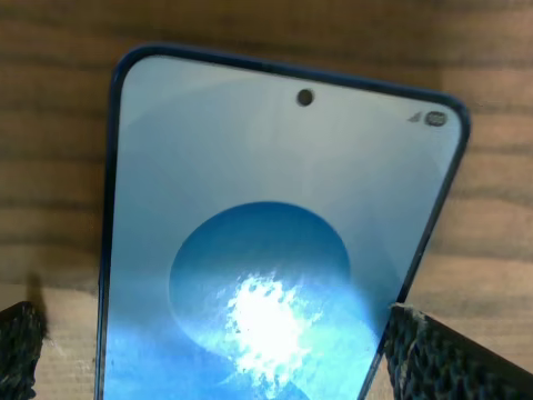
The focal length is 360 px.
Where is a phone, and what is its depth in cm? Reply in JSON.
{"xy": [282, 162], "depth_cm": 8.4}
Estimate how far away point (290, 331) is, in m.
0.10
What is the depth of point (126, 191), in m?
0.09
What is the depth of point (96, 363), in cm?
10.6
